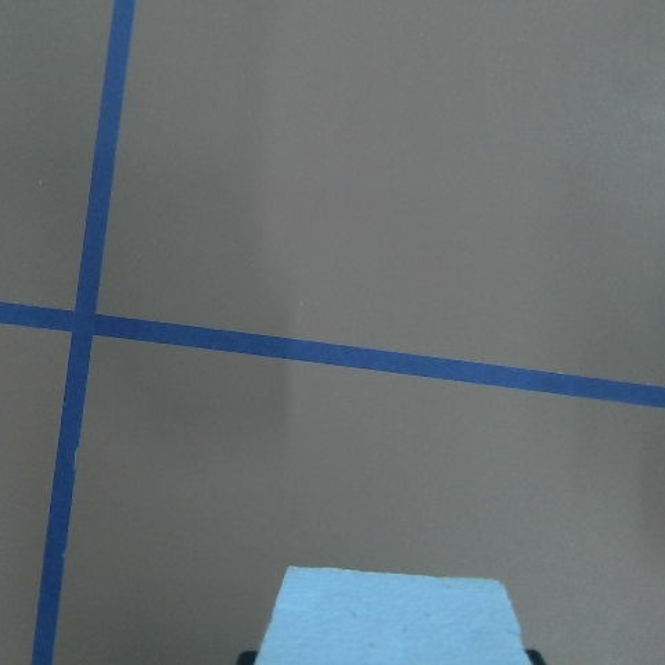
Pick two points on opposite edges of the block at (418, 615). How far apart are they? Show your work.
Actual span ≈ 5.4 cm
Endpoints: (272, 615), (514, 615)
Span in pixels = 514 - 272 = 242 px
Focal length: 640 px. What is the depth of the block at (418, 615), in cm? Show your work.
Distance from the camera = focal length × actual span / span in pixels = 640 × 5.4 / 242 = 14.3 cm
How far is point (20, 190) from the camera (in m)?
0.31
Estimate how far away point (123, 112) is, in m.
0.31
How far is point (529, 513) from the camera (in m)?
0.31
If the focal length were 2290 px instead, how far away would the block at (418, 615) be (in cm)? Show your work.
Distance from the camera = focal length × actual span / span in pixels = 2290 × 5.4 / 242 = 51.1 cm
